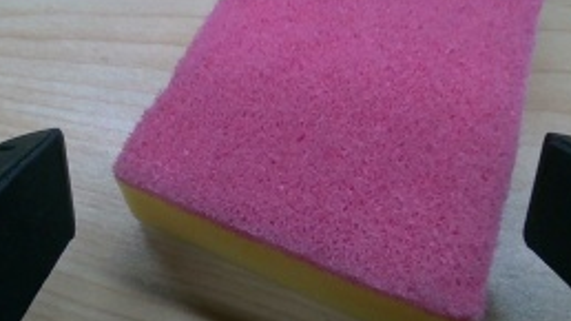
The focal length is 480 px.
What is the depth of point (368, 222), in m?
0.083
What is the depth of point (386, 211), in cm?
8.4
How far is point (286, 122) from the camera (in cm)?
9.3
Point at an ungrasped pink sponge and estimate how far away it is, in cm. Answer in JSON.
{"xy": [364, 87], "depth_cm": 9.7}
